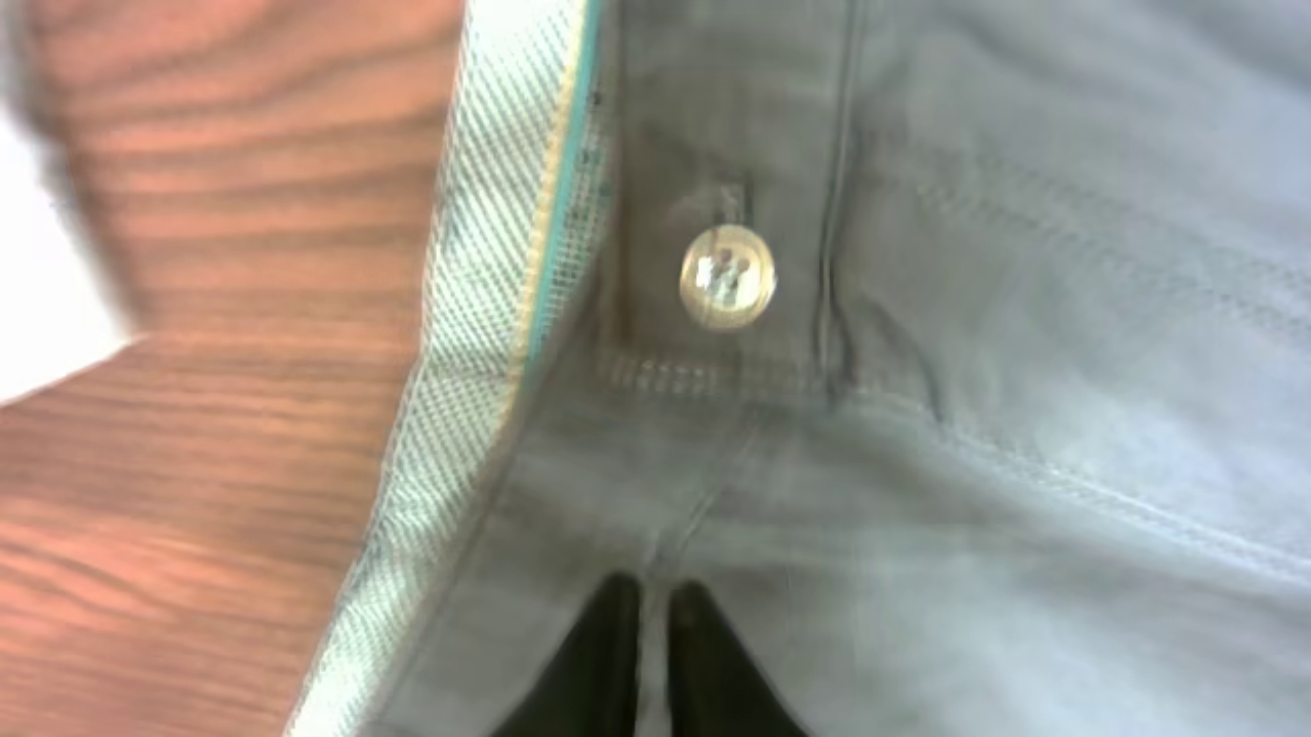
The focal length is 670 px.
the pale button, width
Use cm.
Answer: 1.7 cm
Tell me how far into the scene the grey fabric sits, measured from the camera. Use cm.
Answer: 12.3 cm
